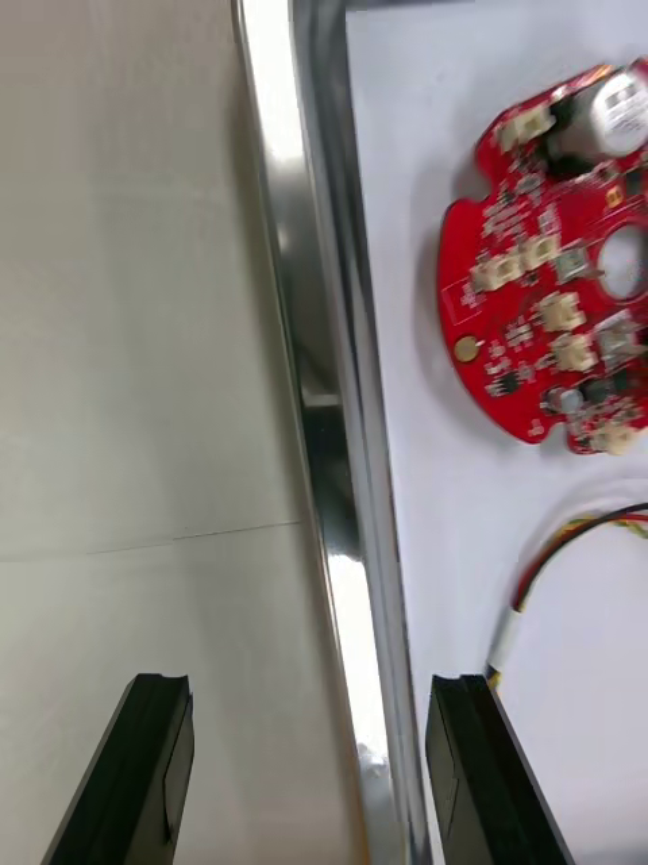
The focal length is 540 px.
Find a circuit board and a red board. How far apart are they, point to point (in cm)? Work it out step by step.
Circuit board: pixel (525, 304), depth ≈ 13.6 cm
Red board: pixel (509, 329), depth ≈ 13.8 cm
Offset in the image plane ≈ 0.7 cm
Depth offset = 13.8 - 13.6 = 0.2 cm
Total distance = √(offset in the image plane² + depth offset²) = √(0.7² + 0.2²) = 0.7 cm
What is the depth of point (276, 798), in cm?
19.2
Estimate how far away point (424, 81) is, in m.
0.130
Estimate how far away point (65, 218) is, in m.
0.129
